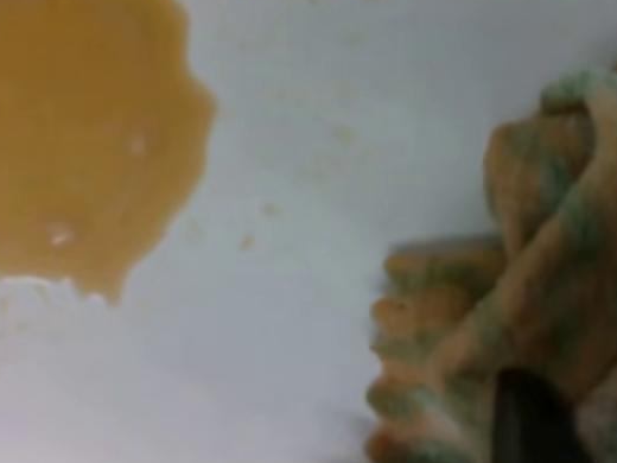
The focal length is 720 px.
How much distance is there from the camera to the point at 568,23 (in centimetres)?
15.6

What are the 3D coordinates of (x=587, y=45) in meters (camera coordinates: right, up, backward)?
(0.060, 0.040, -0.156)

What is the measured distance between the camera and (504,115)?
158mm

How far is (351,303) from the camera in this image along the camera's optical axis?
165 mm

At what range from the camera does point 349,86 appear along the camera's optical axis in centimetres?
16.2

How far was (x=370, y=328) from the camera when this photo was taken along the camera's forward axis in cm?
16.3

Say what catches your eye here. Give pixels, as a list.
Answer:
- rag [580, 261]
- coffee stains [59, 106]

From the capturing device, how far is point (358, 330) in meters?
0.17

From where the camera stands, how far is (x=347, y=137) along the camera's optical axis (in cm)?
16.3

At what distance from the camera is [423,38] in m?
0.16
